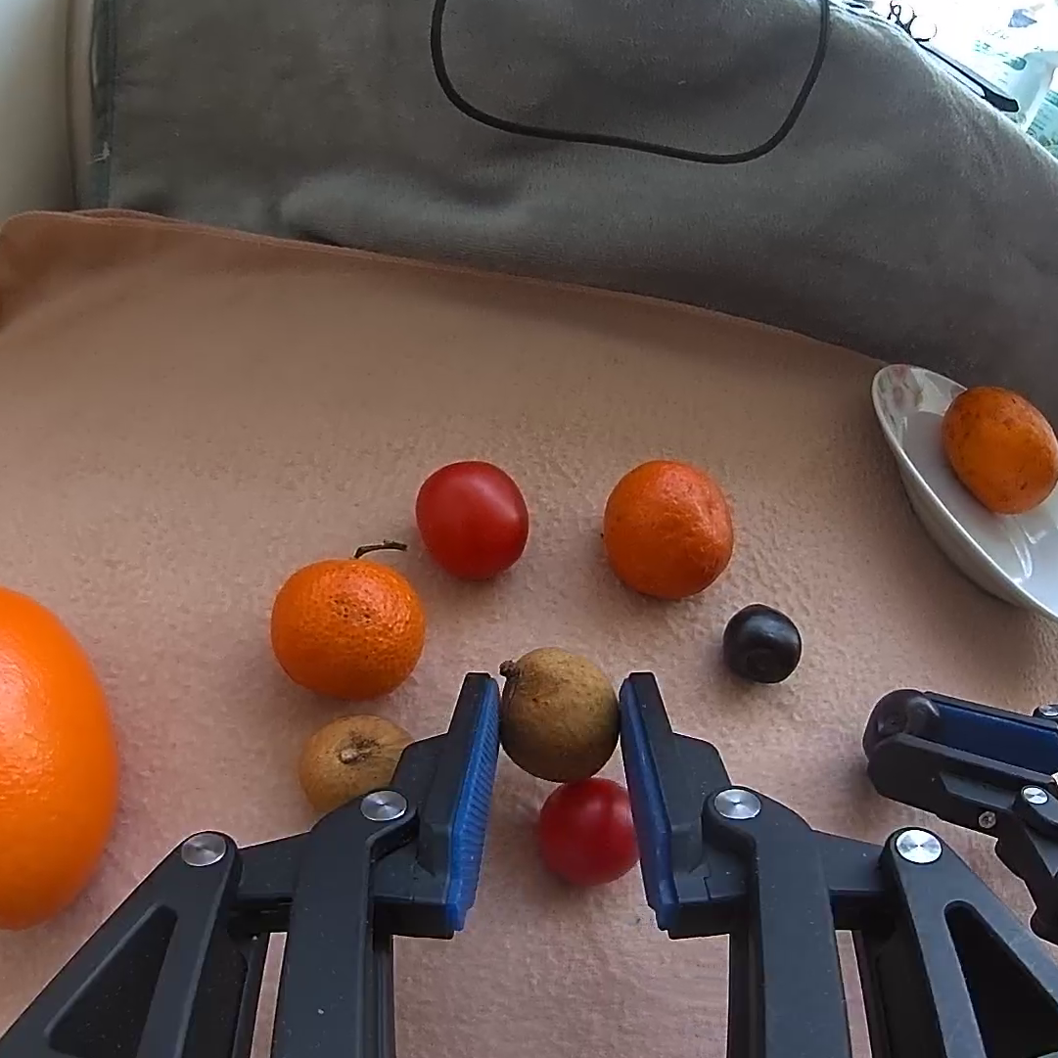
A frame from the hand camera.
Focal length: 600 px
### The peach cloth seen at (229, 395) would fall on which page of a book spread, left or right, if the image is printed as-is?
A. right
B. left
B

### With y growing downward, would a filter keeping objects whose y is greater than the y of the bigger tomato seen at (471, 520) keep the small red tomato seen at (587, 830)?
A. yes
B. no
A

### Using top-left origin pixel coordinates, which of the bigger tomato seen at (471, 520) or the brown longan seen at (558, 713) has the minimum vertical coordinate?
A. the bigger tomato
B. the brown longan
A

